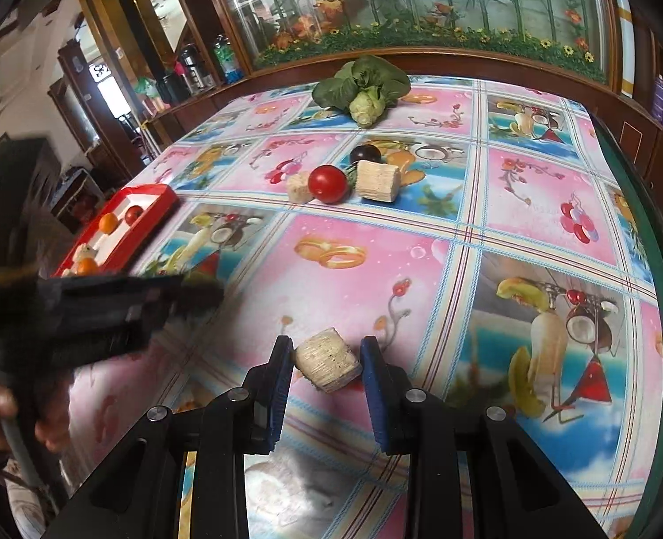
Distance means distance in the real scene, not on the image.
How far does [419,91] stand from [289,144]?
214 mm

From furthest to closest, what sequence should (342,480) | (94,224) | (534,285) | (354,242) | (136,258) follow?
1. (94,224)
2. (136,258)
3. (354,242)
4. (534,285)
5. (342,480)

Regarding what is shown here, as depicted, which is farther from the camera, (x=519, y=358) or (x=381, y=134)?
(x=381, y=134)

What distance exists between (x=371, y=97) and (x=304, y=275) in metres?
0.249

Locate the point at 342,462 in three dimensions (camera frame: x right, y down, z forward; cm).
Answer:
(0.6, 9.1, 10.6)

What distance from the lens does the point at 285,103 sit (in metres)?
0.436

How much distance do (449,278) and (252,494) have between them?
6.51 inches

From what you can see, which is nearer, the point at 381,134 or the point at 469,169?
the point at 469,169

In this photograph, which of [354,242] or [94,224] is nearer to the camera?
[354,242]

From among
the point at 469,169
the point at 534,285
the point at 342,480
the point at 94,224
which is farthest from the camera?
the point at 94,224

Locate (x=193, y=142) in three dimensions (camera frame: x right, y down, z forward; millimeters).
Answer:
(-282, -262, 462)

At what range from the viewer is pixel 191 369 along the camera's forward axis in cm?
15.4

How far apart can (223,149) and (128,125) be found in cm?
399.1

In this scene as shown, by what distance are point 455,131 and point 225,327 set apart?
0.304 meters

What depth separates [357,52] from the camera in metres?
0.882

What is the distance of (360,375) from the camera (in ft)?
0.431

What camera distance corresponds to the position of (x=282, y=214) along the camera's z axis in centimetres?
22.7

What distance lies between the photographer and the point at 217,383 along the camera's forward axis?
0.145 metres

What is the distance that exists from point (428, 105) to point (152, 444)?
0.419 meters

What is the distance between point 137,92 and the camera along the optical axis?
51.25 inches

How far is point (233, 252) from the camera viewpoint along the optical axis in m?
0.213

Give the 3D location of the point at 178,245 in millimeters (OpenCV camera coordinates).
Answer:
(-155, -25, 245)

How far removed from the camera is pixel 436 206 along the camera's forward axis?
0.192 meters
